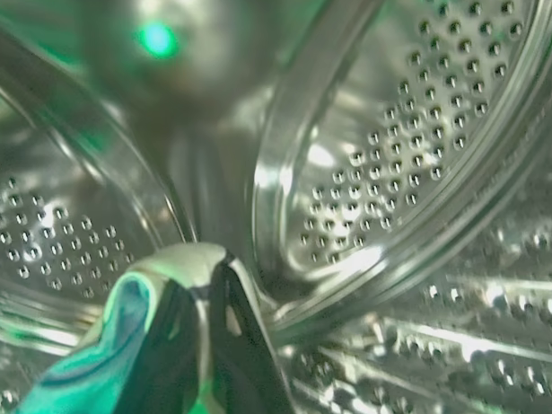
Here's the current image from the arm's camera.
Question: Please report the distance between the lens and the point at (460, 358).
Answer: Approx. 30.5cm.

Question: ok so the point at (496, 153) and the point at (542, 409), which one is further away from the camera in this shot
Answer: The point at (496, 153).

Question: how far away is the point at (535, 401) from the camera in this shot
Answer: Approx. 26.4cm.

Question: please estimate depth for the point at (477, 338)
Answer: Approx. 30.5cm.

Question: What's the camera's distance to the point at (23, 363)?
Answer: Approx. 28.5cm.

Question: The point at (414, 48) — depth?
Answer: Approx. 28.2cm.

